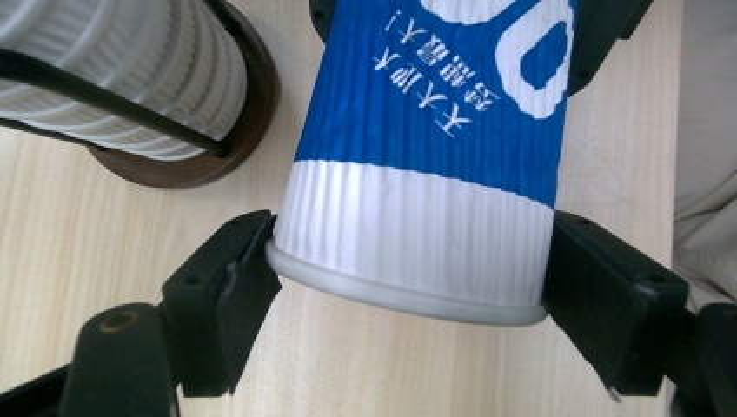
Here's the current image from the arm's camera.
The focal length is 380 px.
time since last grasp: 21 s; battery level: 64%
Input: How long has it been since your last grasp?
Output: It has been 21 seconds since my last grasp.
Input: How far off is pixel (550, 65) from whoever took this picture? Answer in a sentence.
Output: From the viewpoint of this photo, pixel (550, 65) is 2.6 in away.
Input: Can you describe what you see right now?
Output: A blue and white ribbed paper cup with Chinese writing sits between black gripper fingers over a light wood-grain surface, next to a white ribbed object on a dark round base.
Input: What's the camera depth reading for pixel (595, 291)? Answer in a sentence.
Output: The estimated depth of pixel (595, 291) from the camera is 2.6 in.
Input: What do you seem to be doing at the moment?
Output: Gripping a paper cup
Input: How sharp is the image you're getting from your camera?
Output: Slightly soft but clear enough
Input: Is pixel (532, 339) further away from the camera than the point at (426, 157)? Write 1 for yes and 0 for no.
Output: 1
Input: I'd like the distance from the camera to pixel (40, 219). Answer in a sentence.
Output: The range from the camera to pixel (40, 219) is 8.1 in.
